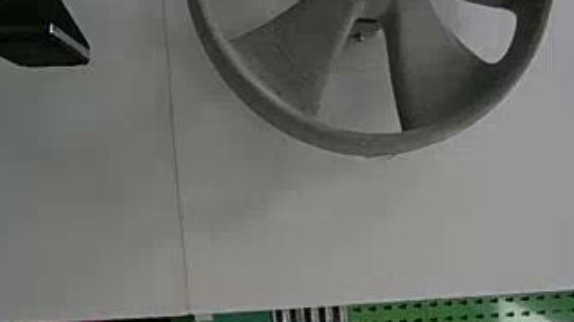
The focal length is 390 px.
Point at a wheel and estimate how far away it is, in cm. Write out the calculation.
Pixel: (274, 63)
Endpoints: (220, 72), (522, 72)
Size in pixels = 522 - 220 = 302 px
Actual size ~ 23.4 cm
Distance = focal length * actual size / size in pixels = 390 * 23.4 / 302 = 30.2 cm
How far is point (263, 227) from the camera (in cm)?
40.8
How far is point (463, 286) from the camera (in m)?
0.401
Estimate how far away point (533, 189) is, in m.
0.392
